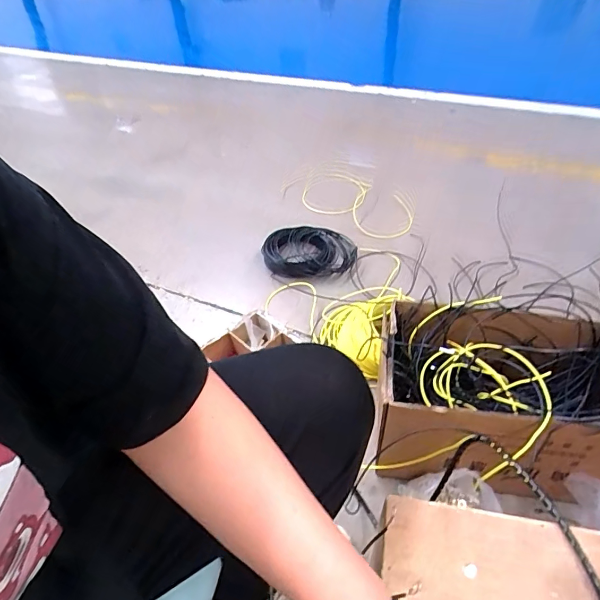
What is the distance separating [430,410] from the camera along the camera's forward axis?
1.901ft

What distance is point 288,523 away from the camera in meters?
0.276

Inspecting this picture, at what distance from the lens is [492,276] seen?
3.663 feet

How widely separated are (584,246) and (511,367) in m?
1.011

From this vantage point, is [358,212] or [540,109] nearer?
[358,212]

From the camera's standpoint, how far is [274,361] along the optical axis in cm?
40.7

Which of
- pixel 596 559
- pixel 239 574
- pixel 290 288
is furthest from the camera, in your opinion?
pixel 290 288

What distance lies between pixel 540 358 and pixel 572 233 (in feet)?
3.198

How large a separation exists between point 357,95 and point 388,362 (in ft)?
5.766

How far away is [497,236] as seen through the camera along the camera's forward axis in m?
1.138

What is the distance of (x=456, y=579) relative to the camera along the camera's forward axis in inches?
15.35

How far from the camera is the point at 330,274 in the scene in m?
1.095

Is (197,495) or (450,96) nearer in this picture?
(197,495)

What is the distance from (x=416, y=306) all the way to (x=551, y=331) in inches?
8.61

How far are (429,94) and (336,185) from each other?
0.932 metres

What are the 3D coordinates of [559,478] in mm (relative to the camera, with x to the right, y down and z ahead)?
(412, 283, 658)

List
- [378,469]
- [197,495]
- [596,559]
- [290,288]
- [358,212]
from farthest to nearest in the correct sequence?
[358,212]
[290,288]
[378,469]
[596,559]
[197,495]

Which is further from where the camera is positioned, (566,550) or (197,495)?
(566,550)

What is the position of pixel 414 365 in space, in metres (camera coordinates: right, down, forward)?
(0.193, 0.111, 0.700)

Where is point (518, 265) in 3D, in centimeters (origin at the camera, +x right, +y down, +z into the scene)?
(59.4, -9.5, 112.8)

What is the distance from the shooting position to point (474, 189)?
127.6 cm

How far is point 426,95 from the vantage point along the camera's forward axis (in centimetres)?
203.2

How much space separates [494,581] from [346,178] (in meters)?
1.297
